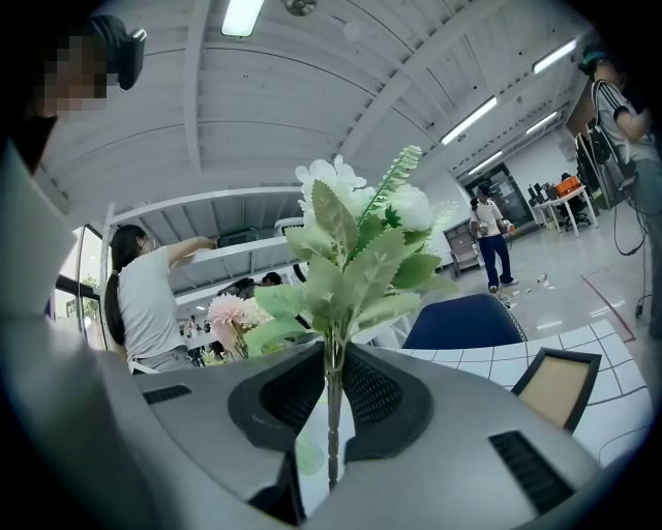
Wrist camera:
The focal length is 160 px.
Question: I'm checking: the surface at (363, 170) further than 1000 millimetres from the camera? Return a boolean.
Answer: true

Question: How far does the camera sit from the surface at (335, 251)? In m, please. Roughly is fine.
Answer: around 0.10 metres

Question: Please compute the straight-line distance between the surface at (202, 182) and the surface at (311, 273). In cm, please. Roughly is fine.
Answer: around 235 centimetres

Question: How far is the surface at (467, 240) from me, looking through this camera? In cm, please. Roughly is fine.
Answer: around 328 centimetres

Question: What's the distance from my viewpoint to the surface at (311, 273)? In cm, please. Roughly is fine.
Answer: around 9 centimetres

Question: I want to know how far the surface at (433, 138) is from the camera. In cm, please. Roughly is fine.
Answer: around 221 centimetres

